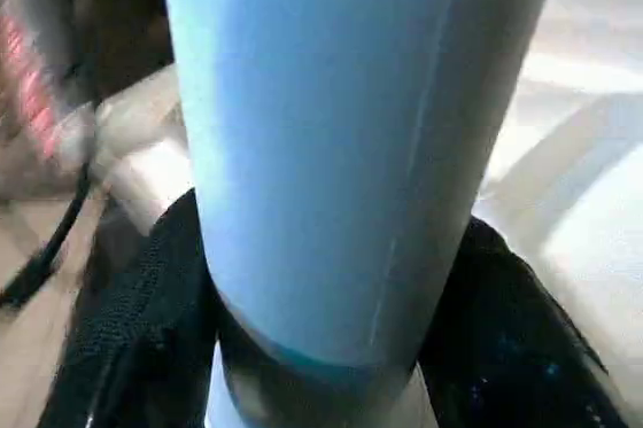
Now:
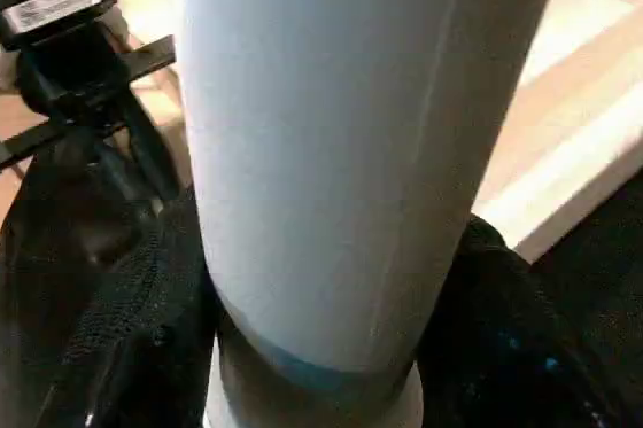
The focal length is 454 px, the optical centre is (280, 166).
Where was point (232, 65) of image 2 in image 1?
moved
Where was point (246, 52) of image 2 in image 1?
moved
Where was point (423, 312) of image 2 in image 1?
on the gripper
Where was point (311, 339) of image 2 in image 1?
moved
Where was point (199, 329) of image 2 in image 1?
on the gripper
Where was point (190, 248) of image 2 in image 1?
on the gripper
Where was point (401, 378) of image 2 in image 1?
on the gripper
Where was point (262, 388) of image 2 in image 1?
on the gripper
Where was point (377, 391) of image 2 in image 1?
on the gripper
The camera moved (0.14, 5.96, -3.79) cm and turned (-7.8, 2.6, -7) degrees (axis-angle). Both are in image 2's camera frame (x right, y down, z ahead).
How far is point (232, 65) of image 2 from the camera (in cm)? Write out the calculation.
Same point in image 1: it moved, so can't triangulate
Depth by eye ≈ 5.1 cm
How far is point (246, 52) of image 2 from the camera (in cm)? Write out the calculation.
Same point in image 1: it moved, so can't triangulate
Depth by eye ≈ 4.9 cm
